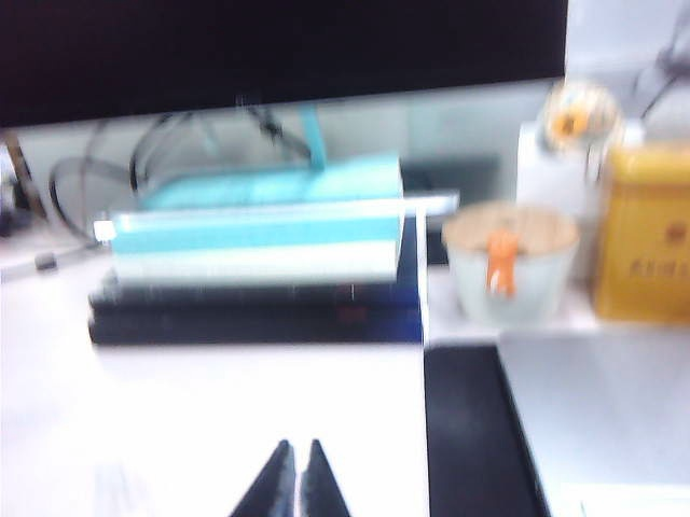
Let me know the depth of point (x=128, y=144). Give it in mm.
592 mm
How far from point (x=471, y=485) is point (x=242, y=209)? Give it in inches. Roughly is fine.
11 in
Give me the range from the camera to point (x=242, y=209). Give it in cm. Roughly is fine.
44 cm
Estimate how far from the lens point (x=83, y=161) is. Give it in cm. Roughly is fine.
61 cm
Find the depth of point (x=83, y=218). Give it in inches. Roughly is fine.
25 in
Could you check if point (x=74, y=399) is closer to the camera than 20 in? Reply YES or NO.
YES
